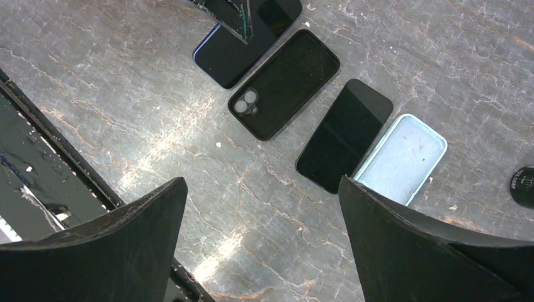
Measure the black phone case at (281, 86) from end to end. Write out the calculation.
Physical size ≈ 15.3 cm
Endpoints: (243, 125), (324, 44)
Apparent size = √((324 - 243)² + (125 - 44)²) = 115 px
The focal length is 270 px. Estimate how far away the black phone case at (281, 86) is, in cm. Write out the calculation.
Distance = focal length · physical size / apparent size = 270 · 15.3 / 115 = 35.9 cm
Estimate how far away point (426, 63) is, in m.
0.364
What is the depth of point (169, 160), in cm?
37.1
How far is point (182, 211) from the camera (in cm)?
14.5
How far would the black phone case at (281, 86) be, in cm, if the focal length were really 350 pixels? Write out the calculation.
Distance = focal length · physical size / apparent size = 350 · 15.3 / 115 = 46.6 cm
